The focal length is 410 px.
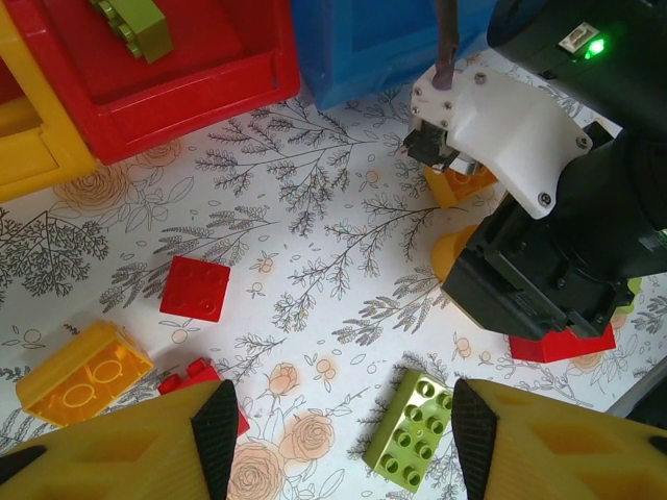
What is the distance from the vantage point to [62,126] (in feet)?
0.62

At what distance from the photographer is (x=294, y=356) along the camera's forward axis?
0.25 m

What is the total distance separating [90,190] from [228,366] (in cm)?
12.9

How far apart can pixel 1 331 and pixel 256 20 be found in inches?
8.51

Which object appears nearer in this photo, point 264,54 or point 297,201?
point 264,54

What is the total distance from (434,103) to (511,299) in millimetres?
98

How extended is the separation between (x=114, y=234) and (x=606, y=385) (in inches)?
14.35

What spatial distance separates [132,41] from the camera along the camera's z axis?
230mm

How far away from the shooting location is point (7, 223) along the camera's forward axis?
0.22 meters

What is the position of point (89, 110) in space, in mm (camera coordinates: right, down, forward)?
(-118, -66, 191)

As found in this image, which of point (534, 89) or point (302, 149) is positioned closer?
point (534, 89)

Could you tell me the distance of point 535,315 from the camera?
19.0 centimetres

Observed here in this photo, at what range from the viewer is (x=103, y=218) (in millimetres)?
231

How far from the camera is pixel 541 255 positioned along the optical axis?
6.72 inches

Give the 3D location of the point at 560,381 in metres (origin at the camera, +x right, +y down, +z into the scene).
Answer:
(0.167, 0.098, 0.301)

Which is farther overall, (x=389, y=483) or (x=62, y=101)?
(x=389, y=483)

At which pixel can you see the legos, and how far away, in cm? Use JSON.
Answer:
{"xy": [195, 288], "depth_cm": 21.9}

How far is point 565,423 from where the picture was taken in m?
0.07
